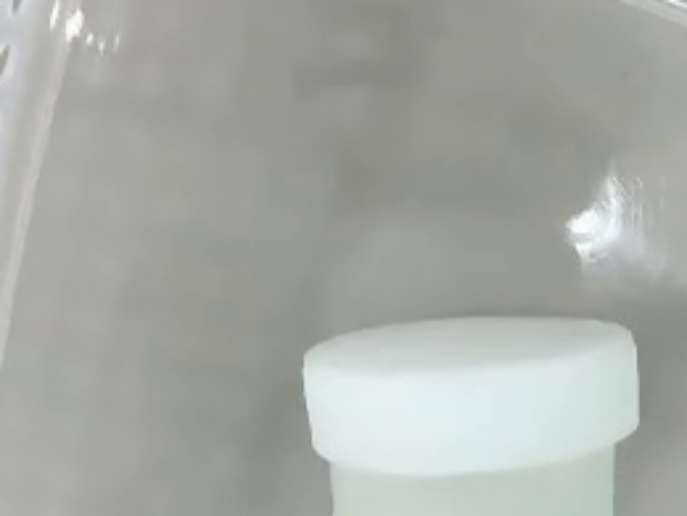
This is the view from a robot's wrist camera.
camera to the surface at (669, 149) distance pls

16.5 cm

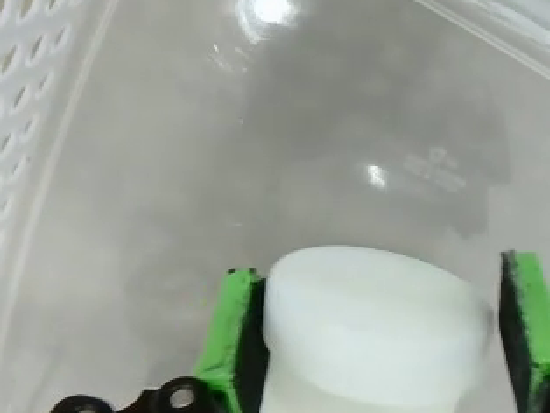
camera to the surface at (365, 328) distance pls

13.6 cm

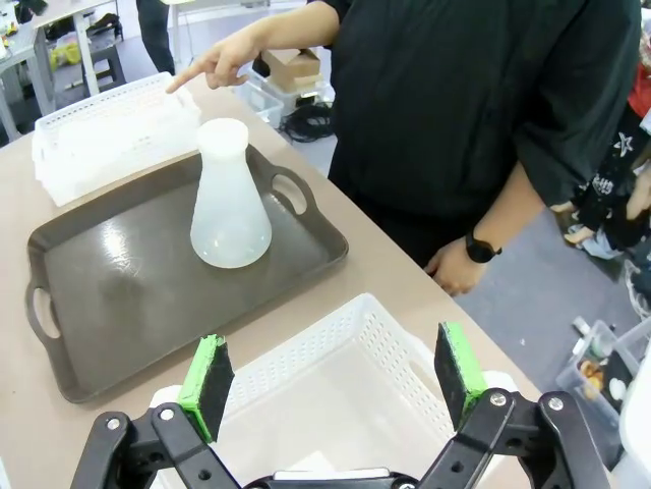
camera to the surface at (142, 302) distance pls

40.8 cm

